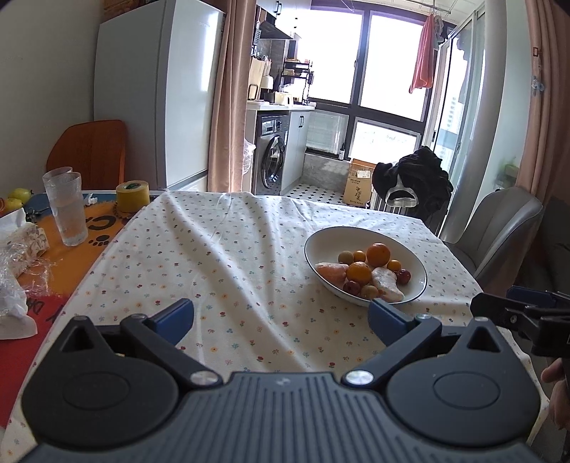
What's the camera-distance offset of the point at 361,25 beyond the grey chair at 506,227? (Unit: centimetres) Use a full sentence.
The offset in depth of the point at 361,25 relative to the grey chair at 506,227 is 125.0 cm.
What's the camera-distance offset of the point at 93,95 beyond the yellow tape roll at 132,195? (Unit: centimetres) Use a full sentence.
The offset in depth of the point at 93,95 relative to the yellow tape roll at 132,195 is 42.9 cm.
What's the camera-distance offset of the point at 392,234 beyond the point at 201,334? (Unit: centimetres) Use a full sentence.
The offset in depth of the point at 392,234 relative to the point at 201,334 is 27.7 cm.
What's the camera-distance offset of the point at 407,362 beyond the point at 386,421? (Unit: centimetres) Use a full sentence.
The offset in depth of the point at 407,362 relative to the point at 386,421 is 2.4 cm.
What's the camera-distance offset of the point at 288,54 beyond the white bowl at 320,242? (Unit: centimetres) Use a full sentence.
The offset in depth of the point at 288,54 relative to the white bowl at 320,242 is 203.2 cm.
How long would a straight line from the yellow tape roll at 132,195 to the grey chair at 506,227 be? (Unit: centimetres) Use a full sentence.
The 3D distance between the yellow tape roll at 132,195 and the grey chair at 506,227 comes to 130.4 cm.
